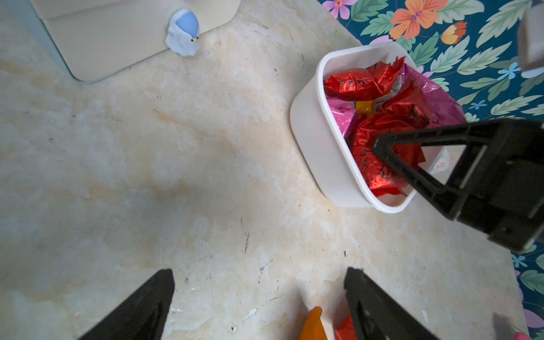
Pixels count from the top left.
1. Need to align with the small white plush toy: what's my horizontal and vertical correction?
left: 6.4 centimetres, up: 11.3 centimetres
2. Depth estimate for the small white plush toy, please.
15.1 centimetres
